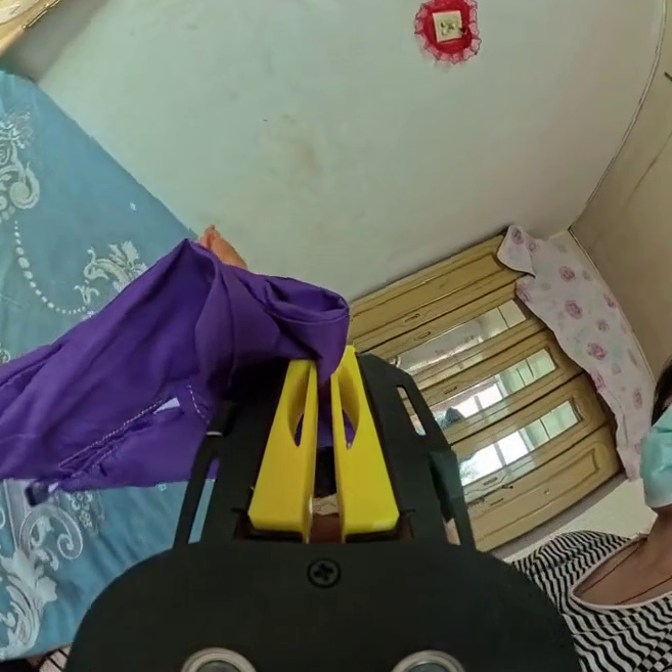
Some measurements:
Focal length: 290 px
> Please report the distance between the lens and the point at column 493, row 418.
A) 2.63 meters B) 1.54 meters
B
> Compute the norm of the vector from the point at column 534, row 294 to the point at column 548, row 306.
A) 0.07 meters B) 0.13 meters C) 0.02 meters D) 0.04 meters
B
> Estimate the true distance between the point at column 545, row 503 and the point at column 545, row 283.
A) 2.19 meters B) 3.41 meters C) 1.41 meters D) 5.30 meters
C
